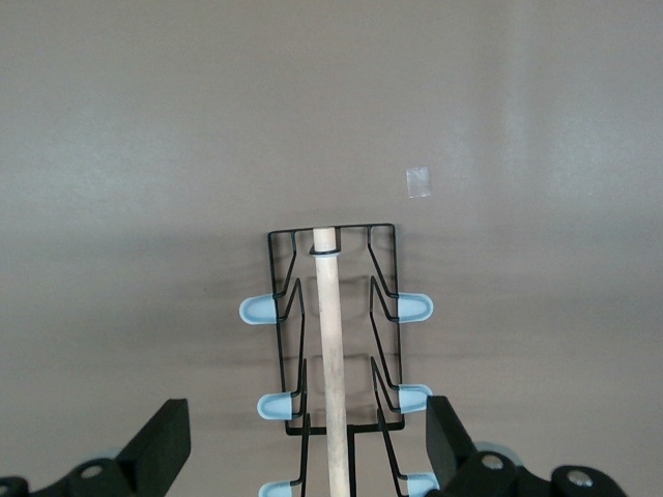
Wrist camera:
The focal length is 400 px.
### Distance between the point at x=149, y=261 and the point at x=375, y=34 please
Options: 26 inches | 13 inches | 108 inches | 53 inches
13 inches

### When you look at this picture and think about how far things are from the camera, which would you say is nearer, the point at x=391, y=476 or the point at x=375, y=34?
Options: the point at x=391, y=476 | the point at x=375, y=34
the point at x=375, y=34

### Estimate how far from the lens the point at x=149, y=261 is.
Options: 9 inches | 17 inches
17 inches

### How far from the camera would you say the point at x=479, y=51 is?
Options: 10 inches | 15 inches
15 inches

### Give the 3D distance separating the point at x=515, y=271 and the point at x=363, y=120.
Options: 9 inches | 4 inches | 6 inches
9 inches

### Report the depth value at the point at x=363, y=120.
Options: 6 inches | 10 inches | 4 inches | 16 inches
16 inches

